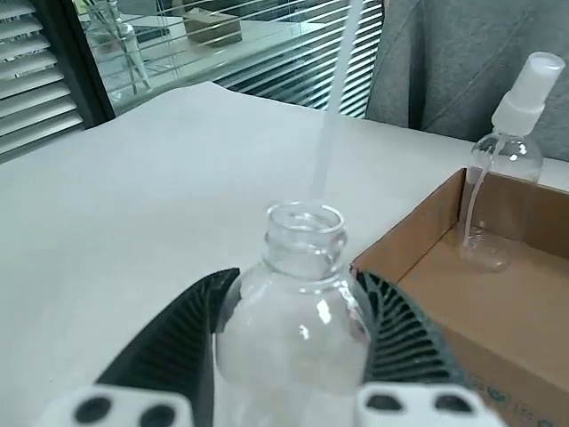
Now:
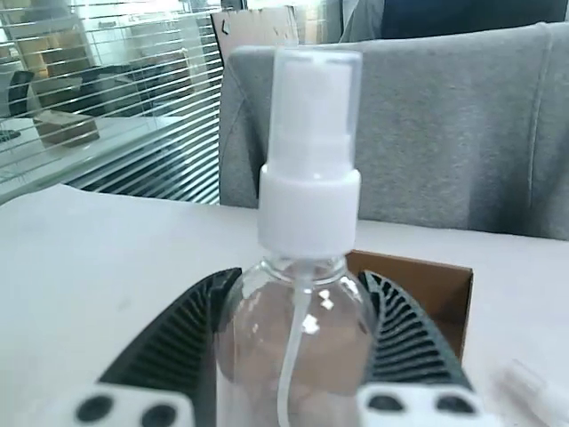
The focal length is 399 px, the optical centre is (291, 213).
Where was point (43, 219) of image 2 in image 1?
[195, 113]
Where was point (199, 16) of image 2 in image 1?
out of view
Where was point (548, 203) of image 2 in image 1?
out of view
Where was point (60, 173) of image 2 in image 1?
[207, 71]
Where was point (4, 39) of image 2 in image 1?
out of view
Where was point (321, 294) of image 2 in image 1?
moved
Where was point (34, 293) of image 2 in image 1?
[190, 180]
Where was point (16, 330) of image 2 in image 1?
[176, 211]
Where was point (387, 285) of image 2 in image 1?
on the gripper
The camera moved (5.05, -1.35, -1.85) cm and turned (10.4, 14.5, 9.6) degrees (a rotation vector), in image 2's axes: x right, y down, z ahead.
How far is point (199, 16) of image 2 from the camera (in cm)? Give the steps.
In image 1: out of view, so can't triangulate
Depth by eye ≈ 123.0 cm
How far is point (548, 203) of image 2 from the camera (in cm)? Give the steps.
In image 1: out of view, so can't triangulate
Depth by eye ≈ 40.4 cm
